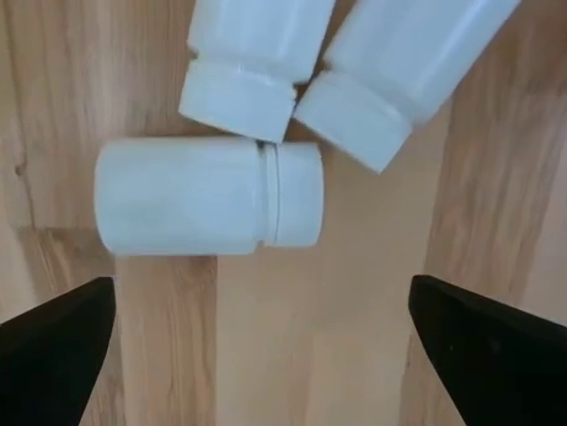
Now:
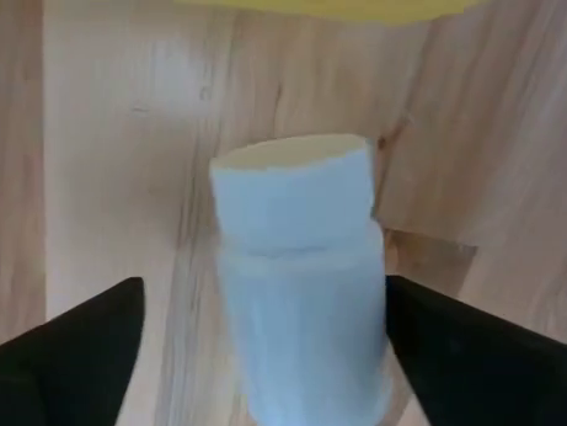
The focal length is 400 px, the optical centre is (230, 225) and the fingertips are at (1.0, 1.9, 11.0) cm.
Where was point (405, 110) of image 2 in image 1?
[23, 148]
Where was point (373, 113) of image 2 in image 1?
[4, 152]
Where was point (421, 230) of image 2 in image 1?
[68, 225]
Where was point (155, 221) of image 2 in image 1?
out of view
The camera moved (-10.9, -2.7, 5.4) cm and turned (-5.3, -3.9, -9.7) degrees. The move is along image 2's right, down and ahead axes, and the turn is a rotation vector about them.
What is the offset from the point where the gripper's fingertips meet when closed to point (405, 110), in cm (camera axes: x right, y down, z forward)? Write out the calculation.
Same point in image 1: (23, 148)
Lens distortion: small
Without the rotation = (23, 148) rotated by (5.3, 3.9, 9.7) degrees = (70, 80)
Shift in x = 70 - 405 = -335 px
Pixels from centre = 70 - 230 = -160 px
Depth = (focal length * move right - pixels from centre * move ahead) / shift = (400 * (-10.9) - (-160) * 5.4) / (-335) = (-4360 - (-864)) / (-335) = -3496 / (-335) = 10.4 cm
Right of the camera = (x - centre x) * depth / focal length = (405 - 230) * 10.4 / 400 = 4.5 cm
Down from the camera = (y - centre y) * depth / focal length = (110 - 225) * 10.4 / 400 = -3.0 cm
Offset = (right, down, depth) - fingertips = (4.5, -3.0, 10.4) - (1.0, 1.9, 11.0) = (3.5, -4.9, -0.6) cm
Between the fingers? no
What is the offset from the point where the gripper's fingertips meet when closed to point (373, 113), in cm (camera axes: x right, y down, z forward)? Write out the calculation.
Same point in image 1: (4, 152)
Lens distortion: small
Without the rotation = (4, 152) rotated by (5.3, 3.9, 9.7) degrees = (52, 82)
Shift in x = 52 - 373 = -321 px
Pixels from centre = 52 - 230 = -178 px
Depth = (focal length * move right - pixels from centre * move ahead) / shift = (400 * (-10.9) - (-178) * 5.4) / (-321) = (-4360 - (-961.2)) / (-321) = -3398.8 / (-321) = 10.6 cm
Right of the camera = (x - centre x) * depth / focal length = (373 - 230) * 10.6 / 400 = 3.8 cm
Down from the camera = (y - centre y) * depth / focal length = (113 - 225) * 10.6 / 400 = -3.0 cm
Offset = (right, down, depth) - fingertips = (3.8, -3.0, 10.6) - (1.0, 1.9, 11.0) = (2.8, -4.9, -0.4) cm
Between the fingers? no
